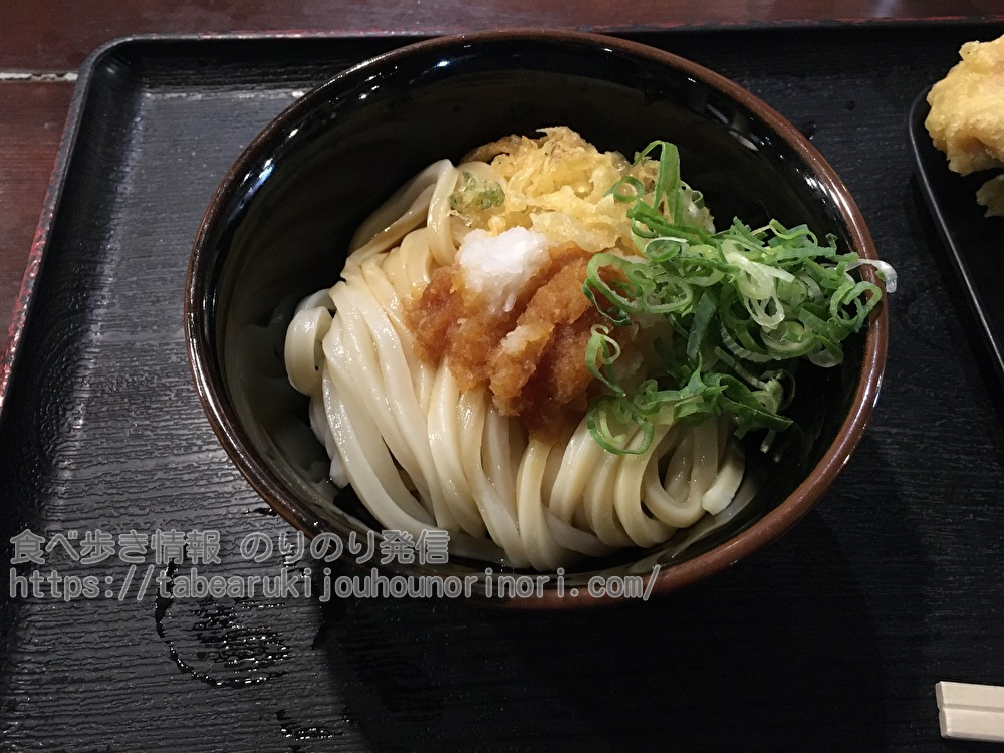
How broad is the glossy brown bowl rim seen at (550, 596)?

Roughly 16 centimetres

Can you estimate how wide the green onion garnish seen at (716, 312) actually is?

Roughly 7 centimetres

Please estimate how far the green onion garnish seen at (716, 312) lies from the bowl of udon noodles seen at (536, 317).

Roughly 4 centimetres

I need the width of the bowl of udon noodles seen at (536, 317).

Roughly 17 centimetres

